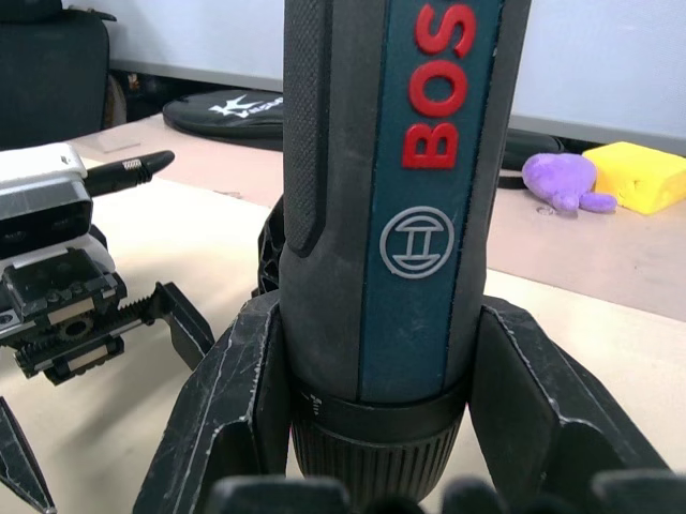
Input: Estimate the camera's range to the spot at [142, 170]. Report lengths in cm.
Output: 20.5 centimetres
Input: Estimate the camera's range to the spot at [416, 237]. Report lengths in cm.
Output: 6.5 centimetres
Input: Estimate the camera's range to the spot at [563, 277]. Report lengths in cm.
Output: 35.8 centimetres
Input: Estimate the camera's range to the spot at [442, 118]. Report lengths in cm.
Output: 6.1 centimetres
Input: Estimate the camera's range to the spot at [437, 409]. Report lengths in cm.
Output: 7.7 centimetres
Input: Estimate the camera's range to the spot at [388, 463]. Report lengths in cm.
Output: 7.8 centimetres
